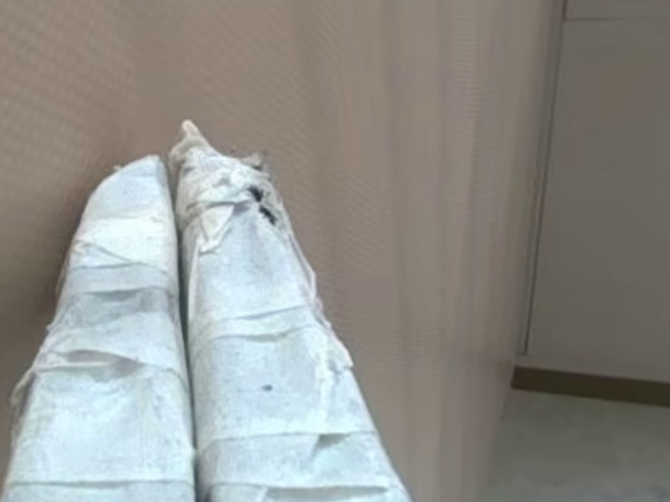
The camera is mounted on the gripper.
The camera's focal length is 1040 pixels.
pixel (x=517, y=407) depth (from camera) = 35.8 inches
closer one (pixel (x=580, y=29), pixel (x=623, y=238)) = pixel (x=580, y=29)
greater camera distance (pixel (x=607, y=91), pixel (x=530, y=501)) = pixel (x=530, y=501)
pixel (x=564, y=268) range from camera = 29.9 inches
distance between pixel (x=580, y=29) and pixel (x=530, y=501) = 16.2 inches
